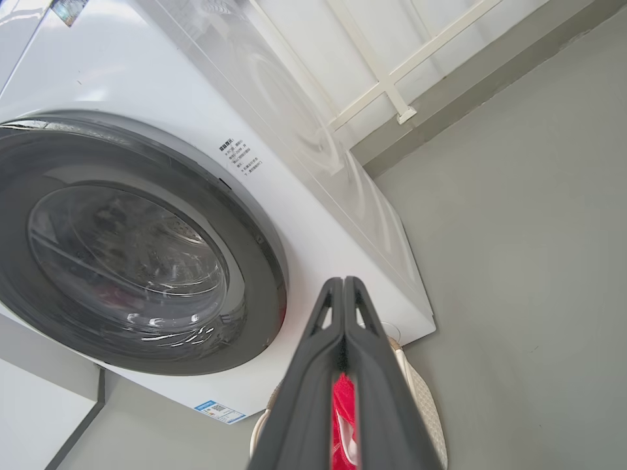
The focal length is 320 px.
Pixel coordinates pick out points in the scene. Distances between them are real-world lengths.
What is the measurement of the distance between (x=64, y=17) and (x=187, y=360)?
0.520 m

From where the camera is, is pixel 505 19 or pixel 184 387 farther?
pixel 505 19

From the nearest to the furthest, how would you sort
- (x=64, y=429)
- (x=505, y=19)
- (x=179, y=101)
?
1. (x=179, y=101)
2. (x=505, y=19)
3. (x=64, y=429)

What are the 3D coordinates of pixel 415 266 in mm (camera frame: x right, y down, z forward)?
(221, 70, 685)

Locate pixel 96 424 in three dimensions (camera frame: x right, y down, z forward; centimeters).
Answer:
(-96.7, 84.8, 143.9)

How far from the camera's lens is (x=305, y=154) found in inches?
19.10

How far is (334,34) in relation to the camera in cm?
109.2

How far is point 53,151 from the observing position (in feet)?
1.202

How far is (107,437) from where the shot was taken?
1289 millimetres

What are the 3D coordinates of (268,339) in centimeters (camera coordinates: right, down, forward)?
(-7.5, 17.2, 53.1)

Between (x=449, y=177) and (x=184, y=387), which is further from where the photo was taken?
(x=449, y=177)

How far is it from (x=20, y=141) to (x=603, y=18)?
147.0cm

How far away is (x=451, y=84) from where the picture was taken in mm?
1156

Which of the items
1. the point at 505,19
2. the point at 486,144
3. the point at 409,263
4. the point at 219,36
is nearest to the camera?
the point at 219,36

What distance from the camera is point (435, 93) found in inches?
46.72

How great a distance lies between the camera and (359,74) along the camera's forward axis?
1.164 meters

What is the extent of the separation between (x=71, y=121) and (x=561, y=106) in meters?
1.021

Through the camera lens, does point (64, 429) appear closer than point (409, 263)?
No

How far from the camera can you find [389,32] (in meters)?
1.090

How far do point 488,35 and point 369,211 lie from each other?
3.328 feet

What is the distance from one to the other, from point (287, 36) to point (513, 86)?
781mm

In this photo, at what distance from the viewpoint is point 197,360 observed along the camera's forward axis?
0.583m

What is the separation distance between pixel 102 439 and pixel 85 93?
1.487 metres
